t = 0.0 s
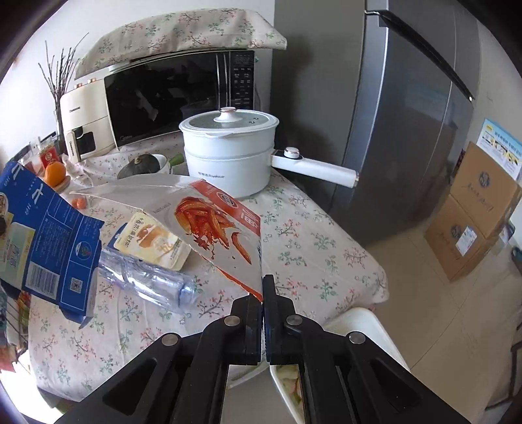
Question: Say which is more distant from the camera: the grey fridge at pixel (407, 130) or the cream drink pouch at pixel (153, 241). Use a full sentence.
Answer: Of the two, the grey fridge at pixel (407, 130) and the cream drink pouch at pixel (153, 241), the farther is the grey fridge.

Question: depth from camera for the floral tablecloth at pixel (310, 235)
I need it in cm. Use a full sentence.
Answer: From the viewpoint of this photo, the floral tablecloth at pixel (310, 235) is 40.8 cm away.

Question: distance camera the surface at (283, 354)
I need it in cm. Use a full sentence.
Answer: Measured from the camera, the surface at (283, 354) is 6.6 cm away.

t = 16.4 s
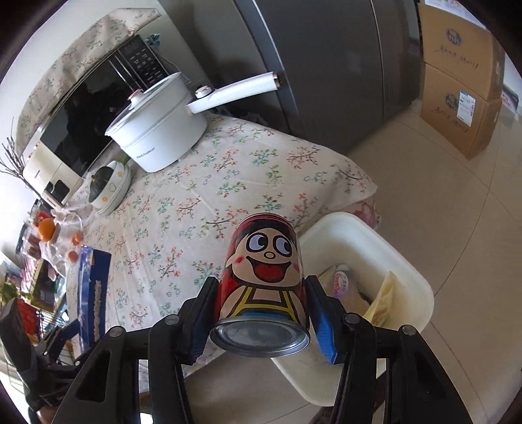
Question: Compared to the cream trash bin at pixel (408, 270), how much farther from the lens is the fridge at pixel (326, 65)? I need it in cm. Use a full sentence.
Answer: The depth of the fridge at pixel (326, 65) exceeds that of the cream trash bin at pixel (408, 270) by 13.4 cm.

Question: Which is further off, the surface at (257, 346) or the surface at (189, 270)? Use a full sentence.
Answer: Comparing the surface at (257, 346) with the surface at (189, 270), the object at greater depth is the surface at (189, 270).

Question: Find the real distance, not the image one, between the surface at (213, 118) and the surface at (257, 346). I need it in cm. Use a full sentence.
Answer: A string stretched from the surface at (213, 118) to the surface at (257, 346) would measure 56.1 cm.

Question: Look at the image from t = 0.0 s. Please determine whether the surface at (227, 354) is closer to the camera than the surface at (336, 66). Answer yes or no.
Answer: Yes.

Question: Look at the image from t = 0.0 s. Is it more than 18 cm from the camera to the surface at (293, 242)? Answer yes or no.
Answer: Yes.

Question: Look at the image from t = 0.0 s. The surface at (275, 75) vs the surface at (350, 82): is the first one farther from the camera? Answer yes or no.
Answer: Yes.

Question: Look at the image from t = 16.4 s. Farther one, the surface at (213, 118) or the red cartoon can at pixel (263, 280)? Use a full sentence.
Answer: Of the surface at (213, 118) and the red cartoon can at pixel (263, 280), the one farther from the camera is the surface at (213, 118).

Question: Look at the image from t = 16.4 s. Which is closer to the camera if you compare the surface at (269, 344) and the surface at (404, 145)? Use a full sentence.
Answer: Between the surface at (404, 145) and the surface at (269, 344), the nearer to the camera turns out to be the surface at (269, 344).

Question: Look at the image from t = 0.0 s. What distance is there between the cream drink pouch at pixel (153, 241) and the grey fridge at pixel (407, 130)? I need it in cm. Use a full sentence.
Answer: distance from the cream drink pouch at pixel (153, 241) to the grey fridge at pixel (407, 130) is roughly 66.9 cm

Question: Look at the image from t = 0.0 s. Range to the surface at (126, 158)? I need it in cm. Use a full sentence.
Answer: The z-distance from the camera to the surface at (126, 158) is 51.9 cm.

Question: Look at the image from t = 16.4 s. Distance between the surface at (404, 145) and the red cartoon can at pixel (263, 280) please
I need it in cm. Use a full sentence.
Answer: The actual distance between the surface at (404, 145) and the red cartoon can at pixel (263, 280) is close to 81.9 cm.

